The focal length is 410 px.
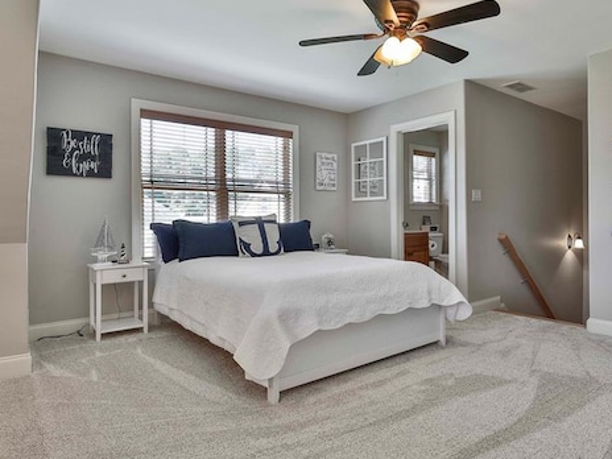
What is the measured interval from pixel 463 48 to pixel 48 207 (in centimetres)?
374

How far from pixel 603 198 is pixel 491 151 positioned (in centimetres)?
128

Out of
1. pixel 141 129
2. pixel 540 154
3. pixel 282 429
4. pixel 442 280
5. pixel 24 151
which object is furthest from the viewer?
pixel 540 154

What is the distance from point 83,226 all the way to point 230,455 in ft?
8.84

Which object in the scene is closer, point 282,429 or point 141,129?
point 282,429

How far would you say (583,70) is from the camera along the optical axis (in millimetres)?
3814

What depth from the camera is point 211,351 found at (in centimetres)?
317

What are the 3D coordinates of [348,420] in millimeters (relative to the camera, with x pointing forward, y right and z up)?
(2087, 219, -960)

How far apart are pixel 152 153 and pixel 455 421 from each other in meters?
3.44

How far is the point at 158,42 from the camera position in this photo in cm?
323

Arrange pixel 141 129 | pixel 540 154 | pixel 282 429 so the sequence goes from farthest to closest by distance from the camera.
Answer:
pixel 540 154 → pixel 141 129 → pixel 282 429

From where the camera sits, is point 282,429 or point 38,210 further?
point 38,210

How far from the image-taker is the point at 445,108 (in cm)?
430

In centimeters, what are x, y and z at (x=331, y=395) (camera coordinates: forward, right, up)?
(238, 15, -95)

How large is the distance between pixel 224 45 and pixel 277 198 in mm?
1990

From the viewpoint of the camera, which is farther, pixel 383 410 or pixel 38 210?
pixel 38 210

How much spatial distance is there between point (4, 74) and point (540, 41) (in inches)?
144

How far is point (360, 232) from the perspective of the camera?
17.6ft

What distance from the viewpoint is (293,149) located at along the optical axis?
497cm

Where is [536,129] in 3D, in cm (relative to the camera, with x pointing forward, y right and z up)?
(506, 292, 127)

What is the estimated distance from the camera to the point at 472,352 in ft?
9.94

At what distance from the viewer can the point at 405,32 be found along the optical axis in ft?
8.22

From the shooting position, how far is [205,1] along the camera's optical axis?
2.59 m
